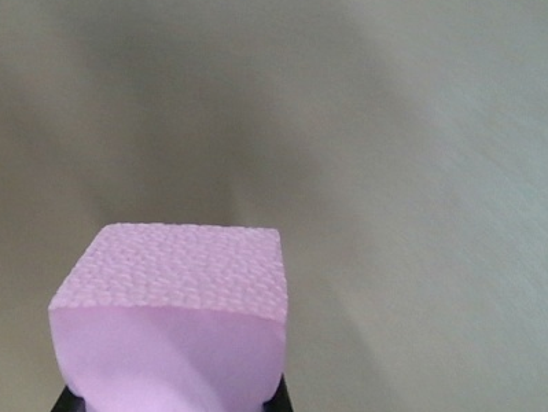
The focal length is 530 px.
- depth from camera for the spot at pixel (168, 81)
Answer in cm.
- The distance from the camera to the spot at pixel (168, 81) is 25.1 cm.
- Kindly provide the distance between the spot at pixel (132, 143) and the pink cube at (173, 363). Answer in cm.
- The distance from the spot at pixel (132, 143) to the pink cube at (173, 363) is 15.0 cm.
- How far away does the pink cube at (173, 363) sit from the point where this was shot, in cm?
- The pink cube at (173, 363) has a depth from the camera of 13.5 cm.
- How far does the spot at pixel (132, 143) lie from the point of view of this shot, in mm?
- Along the camera's viewing axis, the spot at pixel (132, 143) is 259 mm out.
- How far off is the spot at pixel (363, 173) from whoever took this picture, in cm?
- Relative to the camera, the spot at pixel (363, 173) sits at a depth of 24.4 cm.
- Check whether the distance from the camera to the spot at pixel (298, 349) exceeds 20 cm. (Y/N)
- Y.
